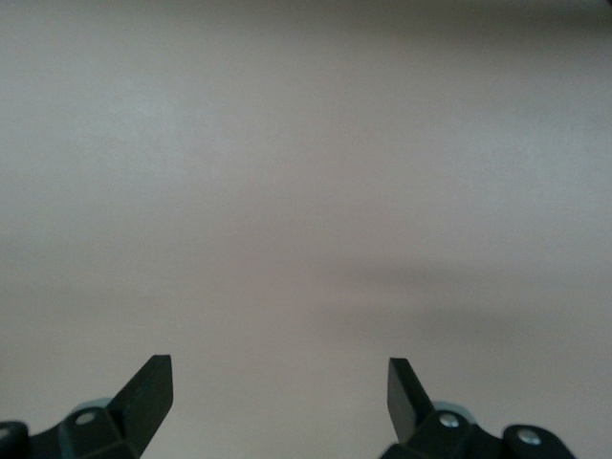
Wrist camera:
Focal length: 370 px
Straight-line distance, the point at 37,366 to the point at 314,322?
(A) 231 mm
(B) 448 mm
(B)
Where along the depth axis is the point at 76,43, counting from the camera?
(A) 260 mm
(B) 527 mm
(B)
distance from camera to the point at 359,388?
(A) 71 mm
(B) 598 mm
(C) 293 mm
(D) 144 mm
(B)
